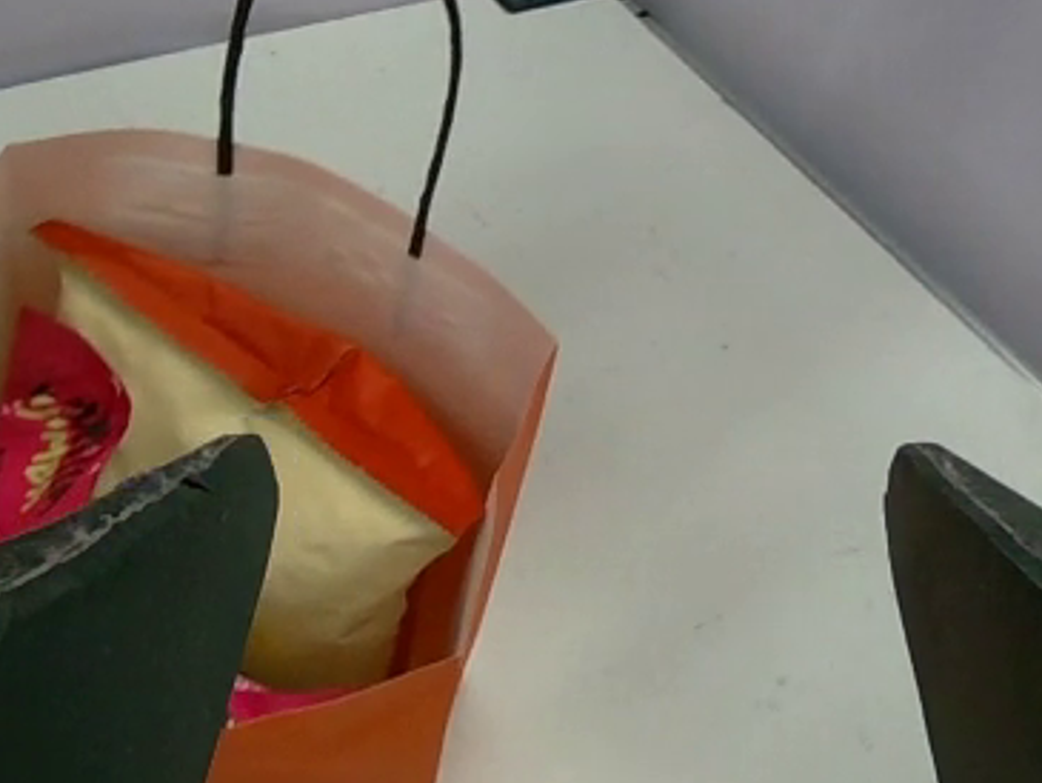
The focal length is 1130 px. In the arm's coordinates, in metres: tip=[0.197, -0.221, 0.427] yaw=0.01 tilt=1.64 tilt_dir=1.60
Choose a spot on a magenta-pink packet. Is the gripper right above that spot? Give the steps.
Magenta-pink packet: at (4, 455)
Spot straight below the gripper: below the picture
Offset right in the picture ≈ -0.133 m
Offset up in the picture ≈ 0.118 m
Picture right, in the arm's axes = (cos(yaw), sin(yaw)) = (cos(0.01), sin(0.01)) = (1.000, 0.010)
Picture up, in the arm's axes = (-sin(yaw), cos(yaw)) = (-0.010, 1.000)
Move = offset right × picture right + offset up × picture up = -0.133 × (1.000, 0.010) + 0.118 × (-0.010, 1.000) = (-0.134, 0.117) m
New position = tip + move = (0.197, -0.221) + (-0.134, 0.117) = (0.063, -0.104) m
Distance to move = √((-0.134)² + 0.117²) = 0.178 m
Lined up (within 0.02 m)? 0.178 ≥ 0.02, so no
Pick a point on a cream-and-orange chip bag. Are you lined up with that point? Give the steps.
Cream-and-orange chip bag: at (338, 547)
Spot straight below the gripper: below the picture
Offset right in the picture ≈ -0.027 m
Offset up in the picture ≈ 0.093 m
Picture right, in the arm's axes = (cos(yaw), sin(yaw)) = (cos(0.01), sin(0.01)) = (1.000, 0.010)
Picture up, in the arm's axes = (-sin(yaw), cos(yaw)) = (-0.010, 1.000)
Move = offset right × picture right + offset up × picture up = -0.027 × (1.000, 0.010) + 0.093 × (-0.010, 1.000) = (-0.028, 0.093) m
New position = tip + move = (0.197, -0.221) + (-0.028, 0.093) = (0.169, -0.128) m
Distance to move = √((-0.028)² + 0.093²) = 0.097 m
Lined up (within 0.02 m)? 0.097 ≥ 0.02, so no
